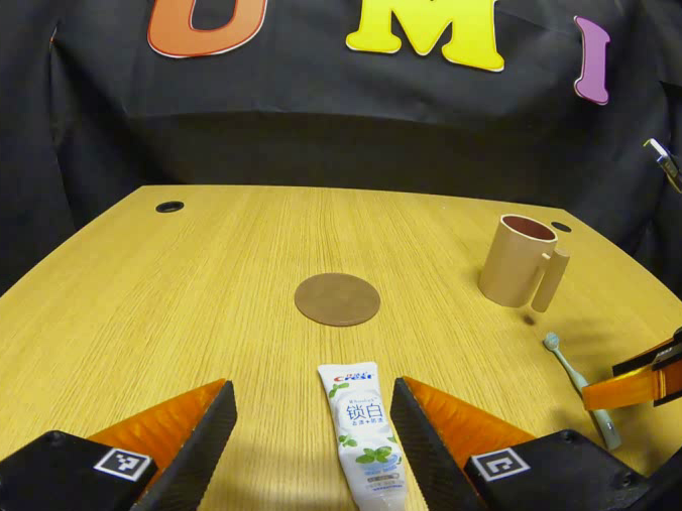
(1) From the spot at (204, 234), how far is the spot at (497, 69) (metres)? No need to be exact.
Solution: Roughly 0.71 m in a straight line.
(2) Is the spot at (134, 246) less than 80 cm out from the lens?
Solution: yep
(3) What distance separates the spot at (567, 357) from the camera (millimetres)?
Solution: Around 257 mm.
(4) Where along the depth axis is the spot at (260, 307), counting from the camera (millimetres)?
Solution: Somewhere near 312 mm.
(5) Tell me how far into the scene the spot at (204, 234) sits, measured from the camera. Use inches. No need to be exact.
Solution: Around 18 in.
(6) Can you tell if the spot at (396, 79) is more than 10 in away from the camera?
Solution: yep
